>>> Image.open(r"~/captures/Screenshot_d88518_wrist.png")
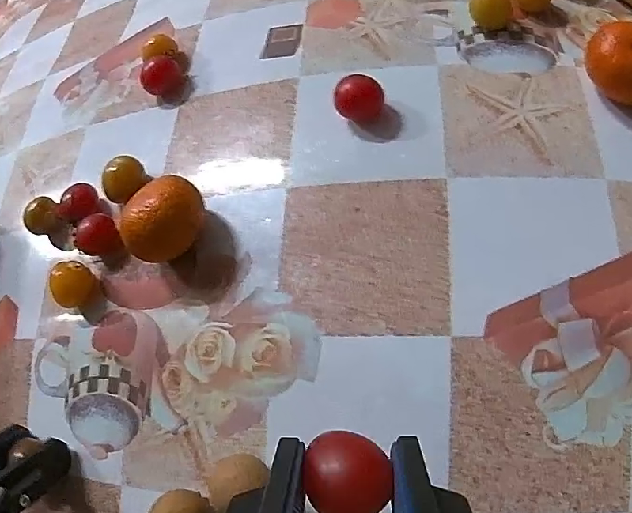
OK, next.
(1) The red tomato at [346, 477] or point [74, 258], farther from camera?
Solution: I think point [74, 258].
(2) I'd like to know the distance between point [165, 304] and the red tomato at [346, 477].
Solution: Approximately 126 mm.
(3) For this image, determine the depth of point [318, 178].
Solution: About 203 mm from the camera.
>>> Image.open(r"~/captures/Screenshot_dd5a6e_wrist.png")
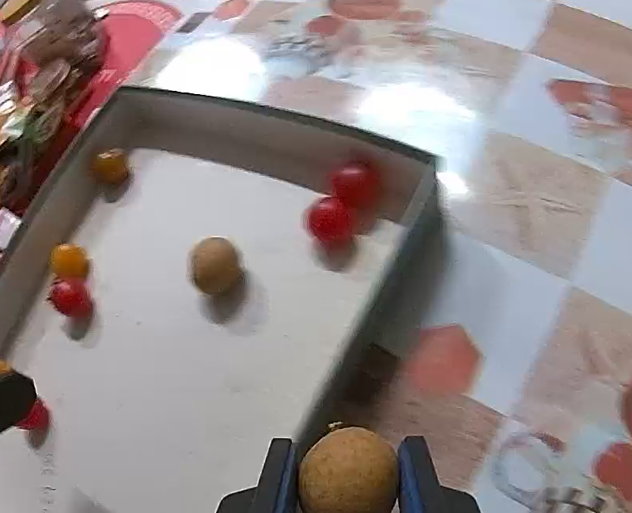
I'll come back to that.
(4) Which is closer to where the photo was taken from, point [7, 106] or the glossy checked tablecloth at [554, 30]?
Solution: The glossy checked tablecloth at [554, 30] is closer to the camera.
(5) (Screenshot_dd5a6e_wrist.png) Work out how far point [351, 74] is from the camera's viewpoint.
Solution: Its depth is about 272 mm.
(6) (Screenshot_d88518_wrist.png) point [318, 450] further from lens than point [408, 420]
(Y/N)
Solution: N.
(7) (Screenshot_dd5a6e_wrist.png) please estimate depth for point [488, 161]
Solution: That's 224 mm.
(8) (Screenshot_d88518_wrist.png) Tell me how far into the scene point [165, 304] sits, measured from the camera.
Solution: Approximately 200 mm.
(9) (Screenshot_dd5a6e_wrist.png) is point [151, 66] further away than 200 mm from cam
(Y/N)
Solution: Y.
